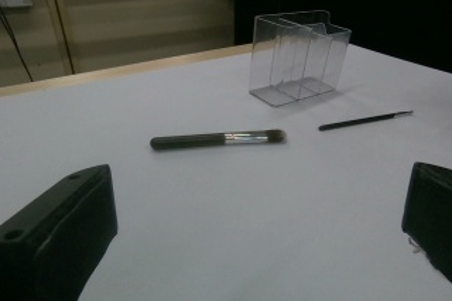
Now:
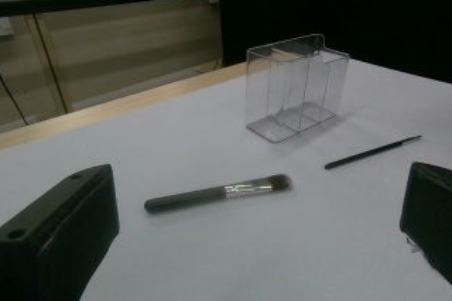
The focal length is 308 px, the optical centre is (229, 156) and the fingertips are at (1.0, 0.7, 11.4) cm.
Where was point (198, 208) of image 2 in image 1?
[198, 149]
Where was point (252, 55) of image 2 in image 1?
[259, 22]
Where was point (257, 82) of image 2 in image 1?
[262, 51]
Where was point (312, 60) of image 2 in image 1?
[316, 33]
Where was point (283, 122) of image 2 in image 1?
[284, 91]
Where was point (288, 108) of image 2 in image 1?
[290, 80]
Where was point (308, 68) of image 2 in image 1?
[311, 41]
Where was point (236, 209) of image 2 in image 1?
[234, 154]
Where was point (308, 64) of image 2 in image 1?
[312, 37]
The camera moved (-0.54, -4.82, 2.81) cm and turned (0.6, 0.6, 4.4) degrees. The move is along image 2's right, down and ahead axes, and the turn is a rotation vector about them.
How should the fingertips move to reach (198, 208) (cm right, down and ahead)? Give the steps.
Match in image 1: (198, 149)
Lens distortion: small
With the camera's turn undone = (198, 149) rotated by (-0.6, -0.6, -4.4) degrees = (194, 155)
Parallax in y = 155 - 208 = -53 px
Pixels from centre = 155 - 156 = -1 px
Depth = (focal length * move down - pixels from centre * move ahead) / parallax = (308 * (-4.82) - (-1) * 2.81) / (-53) = (-1484.56 - (-2.81)) / (-53) = -1481.75 / (-53) = 28.0 cm
Right of the camera = (x - centre x) * depth / focal length = (198 - 229) * 28.0 / 308 = -2.8 cm
Down from the camera = (y - centre y) * depth / focal length = (208 - 156) * 28.0 / 308 = 4.7 cm
From the fingertips = (right, down, depth) - fingertips = (-2.8, 4.7, 28.0) - (1.0, 0.7, 11.4) = (-3.8, 4.0, 16.6) cm
Between the fingers? no
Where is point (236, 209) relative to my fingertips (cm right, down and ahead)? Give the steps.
Match in image 1: (234, 154)
Lens distortion: small
With the camera's turn undone = (234, 154) rotated by (-0.6, -0.6, -4.4) degrees = (231, 157)
Parallax in y = 157 - 209 = -52 px
Pixels from centre = 157 - 156 = 1 px
Depth = (focal length * move down - pixels from centre * move ahead) / parallax = (308 * (-4.82) - 1 * 2.81) / (-52) = (-1484.56 - 2.81) / (-52) = -1487.37 / (-52) = 28.6 cm
Right of the camera = (x - centre x) * depth / focal length = (236 - 229) * 28.6 / 308 = 0.7 cm
Down from the camera = (y - centre y) * depth / focal length = (209 - 156) * 28.6 / 308 = 4.9 cm
From the fingertips = (right, down, depth) - fingertips = (0.7, 4.9, 28.6) - (1.0, 0.7, 11.4) = (-0.3, 4.2, 17.2) cm
Between the fingers? no
